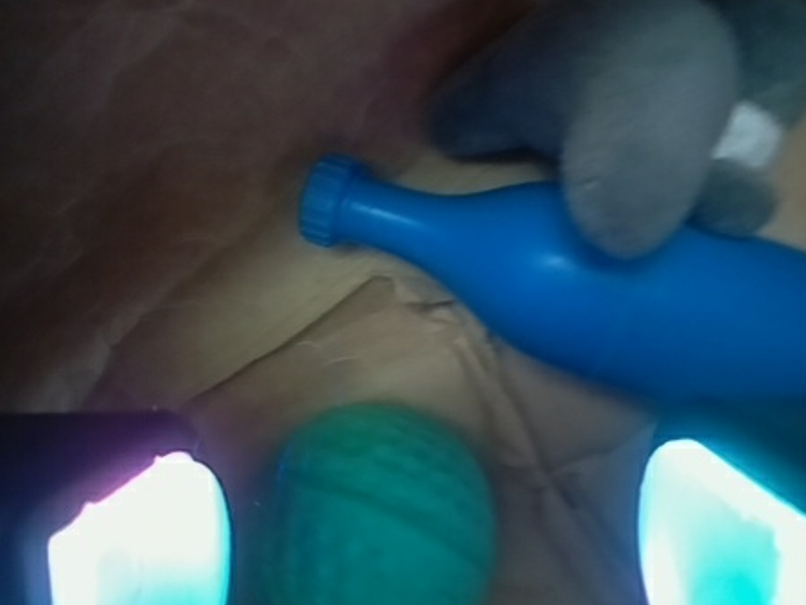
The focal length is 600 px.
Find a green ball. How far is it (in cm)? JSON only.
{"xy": [376, 537], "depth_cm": 9.0}
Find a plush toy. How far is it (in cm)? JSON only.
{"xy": [663, 90], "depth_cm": 7.9}
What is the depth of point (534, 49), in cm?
9.7
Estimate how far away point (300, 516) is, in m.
0.093
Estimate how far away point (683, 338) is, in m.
0.097
